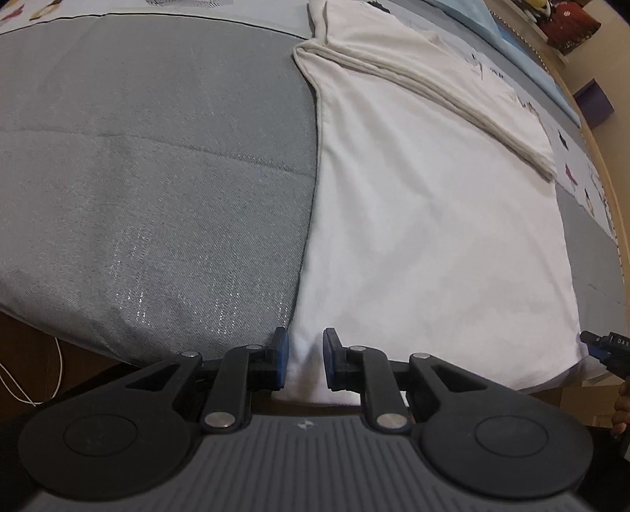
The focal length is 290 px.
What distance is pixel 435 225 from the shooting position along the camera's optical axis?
0.235 m

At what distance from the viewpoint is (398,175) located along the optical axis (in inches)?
9.19

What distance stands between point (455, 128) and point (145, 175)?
33.0cm

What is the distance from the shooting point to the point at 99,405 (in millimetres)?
54

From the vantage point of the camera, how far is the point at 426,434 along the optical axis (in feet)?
0.174

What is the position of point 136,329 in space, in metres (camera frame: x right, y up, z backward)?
(-0.105, -0.040, -0.154)

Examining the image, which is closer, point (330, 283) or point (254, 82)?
point (330, 283)

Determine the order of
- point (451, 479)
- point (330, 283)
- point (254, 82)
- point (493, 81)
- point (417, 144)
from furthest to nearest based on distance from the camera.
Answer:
point (493, 81), point (417, 144), point (254, 82), point (330, 283), point (451, 479)

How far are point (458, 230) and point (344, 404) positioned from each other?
18.2 cm

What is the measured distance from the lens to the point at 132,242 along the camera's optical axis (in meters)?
0.165

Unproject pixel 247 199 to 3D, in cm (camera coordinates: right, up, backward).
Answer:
(-4.3, 4.5, -19.7)

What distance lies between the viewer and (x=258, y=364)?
0.101 meters

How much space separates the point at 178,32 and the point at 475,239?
0.380m

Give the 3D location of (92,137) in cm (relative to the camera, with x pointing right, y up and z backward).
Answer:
(-17.2, 10.0, -16.9)

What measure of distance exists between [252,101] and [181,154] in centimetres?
8.0

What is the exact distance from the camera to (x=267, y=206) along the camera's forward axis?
0.201 meters

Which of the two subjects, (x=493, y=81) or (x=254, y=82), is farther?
(x=493, y=81)

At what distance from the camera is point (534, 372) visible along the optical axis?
252 mm

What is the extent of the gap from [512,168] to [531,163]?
0.100 metres

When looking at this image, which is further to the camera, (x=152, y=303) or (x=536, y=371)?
(x=536, y=371)

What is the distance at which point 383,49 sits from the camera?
283mm

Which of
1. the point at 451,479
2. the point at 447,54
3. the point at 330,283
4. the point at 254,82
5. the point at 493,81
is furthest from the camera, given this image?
the point at 493,81

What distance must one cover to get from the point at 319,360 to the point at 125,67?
0.305m
